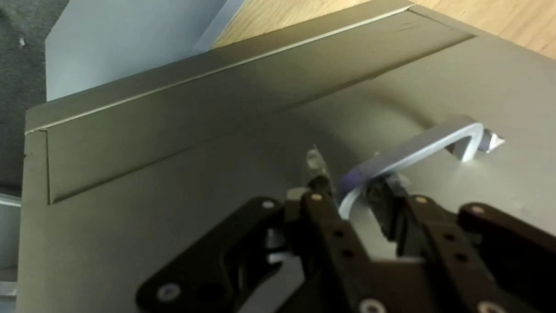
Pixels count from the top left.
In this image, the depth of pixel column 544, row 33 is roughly 57.9 centimetres.
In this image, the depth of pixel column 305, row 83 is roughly 26.0 centimetres.
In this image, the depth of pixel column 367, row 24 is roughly 32.1 centimetres.
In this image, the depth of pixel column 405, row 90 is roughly 24.0 centimetres.
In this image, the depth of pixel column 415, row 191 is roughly 17.7 centimetres.
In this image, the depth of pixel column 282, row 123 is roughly 23.0 centimetres.
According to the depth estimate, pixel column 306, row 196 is 12.7 centimetres from the camera.
